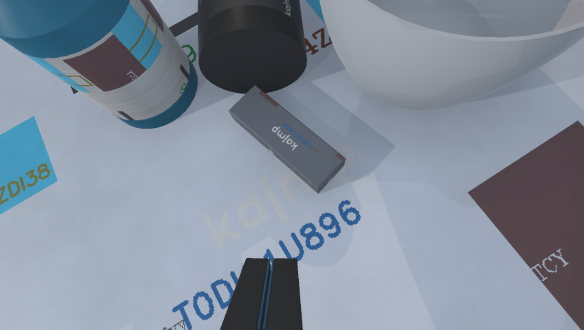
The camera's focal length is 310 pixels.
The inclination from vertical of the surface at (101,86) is 0°.
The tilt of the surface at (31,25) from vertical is 37°.
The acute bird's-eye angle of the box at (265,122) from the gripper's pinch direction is 43°.
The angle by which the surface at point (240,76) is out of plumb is 0°.
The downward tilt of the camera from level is 73°.
